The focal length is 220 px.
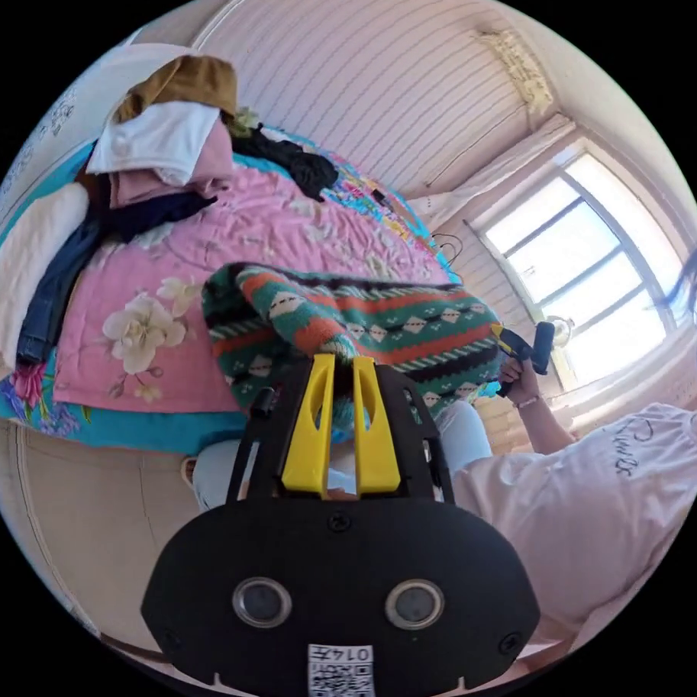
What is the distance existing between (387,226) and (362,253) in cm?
48.4

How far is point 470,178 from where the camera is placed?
1.557m

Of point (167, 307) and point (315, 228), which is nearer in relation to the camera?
point (167, 307)

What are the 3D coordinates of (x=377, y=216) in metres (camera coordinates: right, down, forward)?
(0.155, -0.704, 1.024)

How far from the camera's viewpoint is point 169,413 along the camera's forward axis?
234 mm

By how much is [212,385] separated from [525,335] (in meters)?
2.107

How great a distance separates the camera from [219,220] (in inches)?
15.43

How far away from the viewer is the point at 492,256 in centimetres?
168.8

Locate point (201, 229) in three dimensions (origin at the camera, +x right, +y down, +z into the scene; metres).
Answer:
(-0.310, -0.254, 0.354)

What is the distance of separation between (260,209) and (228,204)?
0.090 metres

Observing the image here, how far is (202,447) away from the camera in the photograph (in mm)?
271

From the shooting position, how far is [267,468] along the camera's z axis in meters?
0.062

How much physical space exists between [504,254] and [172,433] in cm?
260.7

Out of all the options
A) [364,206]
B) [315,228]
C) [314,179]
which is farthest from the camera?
[364,206]

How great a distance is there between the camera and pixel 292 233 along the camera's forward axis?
51.8 centimetres

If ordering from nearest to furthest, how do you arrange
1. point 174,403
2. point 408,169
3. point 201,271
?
point 174,403
point 201,271
point 408,169

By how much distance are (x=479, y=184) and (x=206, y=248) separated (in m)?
2.339

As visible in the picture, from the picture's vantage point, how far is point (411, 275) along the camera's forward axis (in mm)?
873

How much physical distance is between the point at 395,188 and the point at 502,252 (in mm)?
1253

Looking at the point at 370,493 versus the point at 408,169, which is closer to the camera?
the point at 370,493

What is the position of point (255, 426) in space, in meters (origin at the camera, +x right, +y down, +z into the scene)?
(-0.036, 0.030, 0.076)

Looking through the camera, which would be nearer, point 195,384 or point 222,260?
point 195,384

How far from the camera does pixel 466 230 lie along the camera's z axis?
1863 mm
